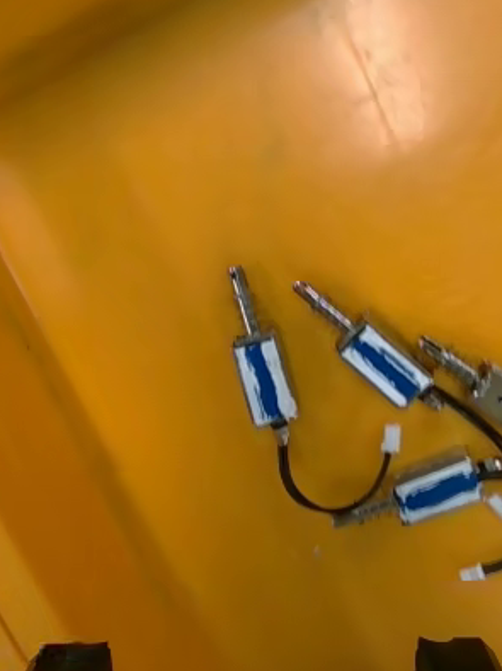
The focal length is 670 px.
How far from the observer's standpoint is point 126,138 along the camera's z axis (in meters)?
0.220

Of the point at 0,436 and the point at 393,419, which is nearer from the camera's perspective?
the point at 0,436

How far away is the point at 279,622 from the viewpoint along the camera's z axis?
252 millimetres

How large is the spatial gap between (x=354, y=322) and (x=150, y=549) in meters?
0.113

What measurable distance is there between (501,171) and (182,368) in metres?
0.124

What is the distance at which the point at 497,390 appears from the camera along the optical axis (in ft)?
0.694

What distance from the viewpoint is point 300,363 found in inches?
9.06

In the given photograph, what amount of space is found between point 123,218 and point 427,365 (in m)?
0.113

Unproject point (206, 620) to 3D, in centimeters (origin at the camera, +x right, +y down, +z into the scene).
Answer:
(-1.7, 11.0, 25.5)

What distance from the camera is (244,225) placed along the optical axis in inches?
8.74

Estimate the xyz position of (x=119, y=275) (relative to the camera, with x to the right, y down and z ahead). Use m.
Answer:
(-0.045, -0.020, 0.230)

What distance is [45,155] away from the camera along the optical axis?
8.82 inches

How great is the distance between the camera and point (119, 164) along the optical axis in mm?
222

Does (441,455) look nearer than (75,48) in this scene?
No

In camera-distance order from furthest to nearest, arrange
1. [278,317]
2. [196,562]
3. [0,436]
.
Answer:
1. [196,562]
2. [278,317]
3. [0,436]

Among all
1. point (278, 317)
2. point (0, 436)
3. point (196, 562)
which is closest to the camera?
point (0, 436)

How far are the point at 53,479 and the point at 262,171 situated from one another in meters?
0.120

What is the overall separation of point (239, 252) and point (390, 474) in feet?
0.308

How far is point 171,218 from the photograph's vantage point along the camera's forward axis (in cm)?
22.4

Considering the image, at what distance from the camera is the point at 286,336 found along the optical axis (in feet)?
0.750

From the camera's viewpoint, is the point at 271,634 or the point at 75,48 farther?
the point at 271,634

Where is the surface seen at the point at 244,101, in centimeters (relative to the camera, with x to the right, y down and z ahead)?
(-0.2, -7.4, 21.4)
